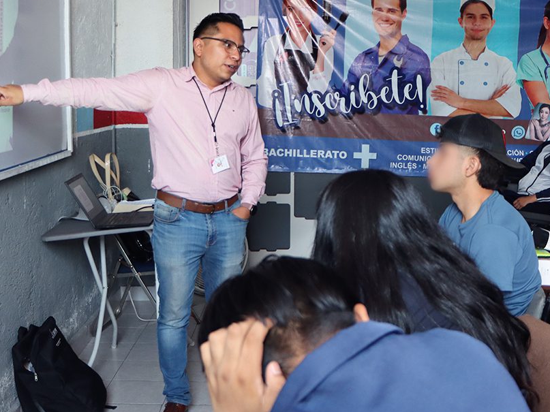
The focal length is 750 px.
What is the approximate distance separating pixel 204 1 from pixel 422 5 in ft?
4.97

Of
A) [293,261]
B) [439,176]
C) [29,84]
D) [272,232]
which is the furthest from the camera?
[272,232]

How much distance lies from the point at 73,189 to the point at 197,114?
0.70 meters

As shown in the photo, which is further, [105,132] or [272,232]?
[272,232]

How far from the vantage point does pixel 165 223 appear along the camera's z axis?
120 inches

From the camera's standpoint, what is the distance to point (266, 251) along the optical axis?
5504 millimetres

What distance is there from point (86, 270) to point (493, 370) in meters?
3.39

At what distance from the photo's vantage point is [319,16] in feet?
17.0

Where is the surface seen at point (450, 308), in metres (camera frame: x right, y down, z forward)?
(0.34, 0.20, 1.45)

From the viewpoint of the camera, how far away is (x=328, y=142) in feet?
17.4

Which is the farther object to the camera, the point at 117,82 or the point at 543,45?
the point at 543,45

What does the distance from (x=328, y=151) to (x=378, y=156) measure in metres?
0.37

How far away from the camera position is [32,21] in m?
3.07

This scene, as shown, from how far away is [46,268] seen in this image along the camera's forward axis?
3376 millimetres

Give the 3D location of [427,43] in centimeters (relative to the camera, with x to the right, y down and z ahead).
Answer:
(107, -114, 522)

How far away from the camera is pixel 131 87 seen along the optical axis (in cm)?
301

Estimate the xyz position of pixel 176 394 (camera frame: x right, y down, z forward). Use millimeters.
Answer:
(-405, 784, 3151)

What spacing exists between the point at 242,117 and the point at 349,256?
1857 millimetres

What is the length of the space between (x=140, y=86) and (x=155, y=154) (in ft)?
0.95

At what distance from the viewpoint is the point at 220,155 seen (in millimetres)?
3099

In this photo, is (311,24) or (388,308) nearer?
(388,308)

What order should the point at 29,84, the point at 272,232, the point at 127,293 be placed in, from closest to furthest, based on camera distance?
the point at 29,84 < the point at 127,293 < the point at 272,232

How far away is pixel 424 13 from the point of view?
5.19 meters
